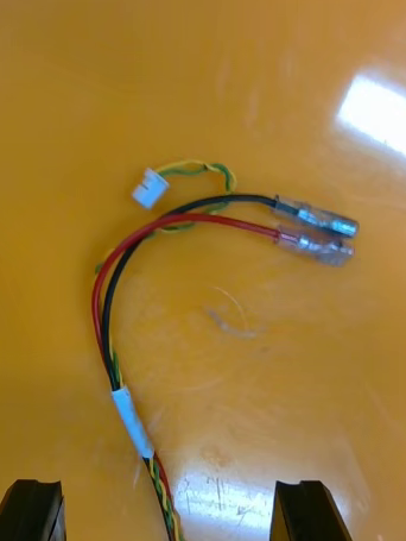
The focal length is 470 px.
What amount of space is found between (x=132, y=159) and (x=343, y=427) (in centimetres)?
10.2

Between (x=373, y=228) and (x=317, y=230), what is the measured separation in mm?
16

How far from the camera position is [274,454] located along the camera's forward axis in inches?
5.72

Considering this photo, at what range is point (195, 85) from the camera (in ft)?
0.365

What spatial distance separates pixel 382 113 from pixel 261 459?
104mm

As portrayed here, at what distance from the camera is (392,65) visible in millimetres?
118

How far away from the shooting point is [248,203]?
122mm

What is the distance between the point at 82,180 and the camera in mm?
113

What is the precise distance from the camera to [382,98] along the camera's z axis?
120 millimetres

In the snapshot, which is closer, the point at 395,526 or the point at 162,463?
the point at 162,463

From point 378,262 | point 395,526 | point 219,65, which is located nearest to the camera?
point 219,65

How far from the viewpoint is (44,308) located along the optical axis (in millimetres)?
120

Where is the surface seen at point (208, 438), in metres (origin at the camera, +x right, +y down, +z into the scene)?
(0.001, 0.050, 0.140)

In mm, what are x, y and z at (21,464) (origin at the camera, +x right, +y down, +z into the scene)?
(-52, 56, 132)

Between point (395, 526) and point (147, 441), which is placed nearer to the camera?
point (147, 441)

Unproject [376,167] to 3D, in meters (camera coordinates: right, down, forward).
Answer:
(0.045, -0.027, 0.125)

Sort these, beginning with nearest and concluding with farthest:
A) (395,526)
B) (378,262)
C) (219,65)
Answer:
1. (219,65)
2. (378,262)
3. (395,526)

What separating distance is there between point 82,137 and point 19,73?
20 mm

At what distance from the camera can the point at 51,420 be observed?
0.130m

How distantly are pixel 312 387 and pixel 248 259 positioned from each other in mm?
45

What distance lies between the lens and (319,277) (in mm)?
131

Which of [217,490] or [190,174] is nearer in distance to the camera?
[190,174]

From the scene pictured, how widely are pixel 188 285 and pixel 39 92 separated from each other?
0.060 meters
